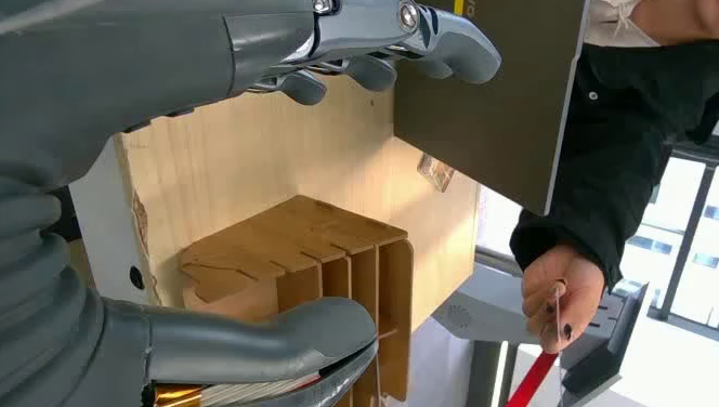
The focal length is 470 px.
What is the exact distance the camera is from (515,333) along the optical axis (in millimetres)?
1267

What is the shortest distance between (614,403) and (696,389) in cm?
40.3

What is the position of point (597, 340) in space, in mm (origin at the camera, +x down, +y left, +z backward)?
(339, -588, -1137)

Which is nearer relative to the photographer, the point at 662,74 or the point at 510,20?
the point at 510,20

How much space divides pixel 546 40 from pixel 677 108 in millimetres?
439

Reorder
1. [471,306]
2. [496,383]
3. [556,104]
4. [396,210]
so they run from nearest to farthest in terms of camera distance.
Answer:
[556,104] → [396,210] → [471,306] → [496,383]

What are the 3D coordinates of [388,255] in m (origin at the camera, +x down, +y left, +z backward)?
(0.042, -0.024, -0.382)

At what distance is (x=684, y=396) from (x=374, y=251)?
7.865ft

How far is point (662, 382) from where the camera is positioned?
2.146 m

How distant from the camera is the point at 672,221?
259.2cm

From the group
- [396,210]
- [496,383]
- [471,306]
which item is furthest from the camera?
[496,383]

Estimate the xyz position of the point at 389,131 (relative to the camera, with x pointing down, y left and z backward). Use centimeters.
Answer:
(-8.1, -3.4, -51.9)

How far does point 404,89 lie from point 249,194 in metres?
0.199

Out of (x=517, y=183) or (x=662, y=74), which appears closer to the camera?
(x=517, y=183)

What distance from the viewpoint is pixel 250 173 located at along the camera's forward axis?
0.389 m

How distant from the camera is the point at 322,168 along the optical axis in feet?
1.486

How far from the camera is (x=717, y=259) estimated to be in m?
2.535

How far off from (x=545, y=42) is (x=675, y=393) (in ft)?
7.902

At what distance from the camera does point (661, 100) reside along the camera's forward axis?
625mm

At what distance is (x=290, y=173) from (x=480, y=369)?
2.466 meters

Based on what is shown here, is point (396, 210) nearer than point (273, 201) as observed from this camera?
No

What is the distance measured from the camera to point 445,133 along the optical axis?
1.456ft

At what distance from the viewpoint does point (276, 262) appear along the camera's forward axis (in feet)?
1.102
